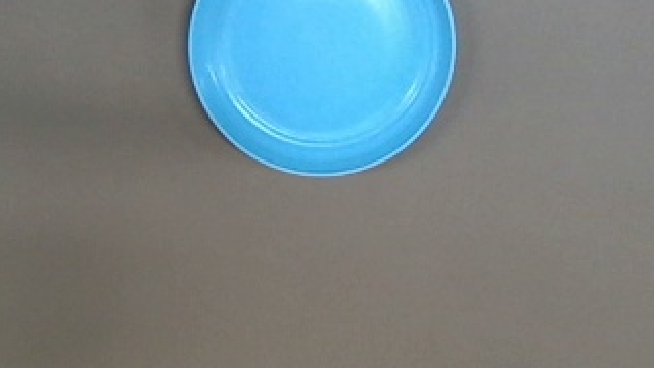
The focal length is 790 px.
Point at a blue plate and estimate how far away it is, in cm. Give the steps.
Position in the image: (321, 33)
Endpoints: (189, 44), (454, 44)
Span in the image = 454 − 189 = 265 px
Physical span ≈ 19.7 cm
Distance from the camera = focal length × physical span ÷ span in the image = 790 × 19.7 ÷ 265 = 58.7 cm
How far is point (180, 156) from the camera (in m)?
0.631
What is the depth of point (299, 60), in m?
0.607
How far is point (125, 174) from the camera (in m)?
0.635
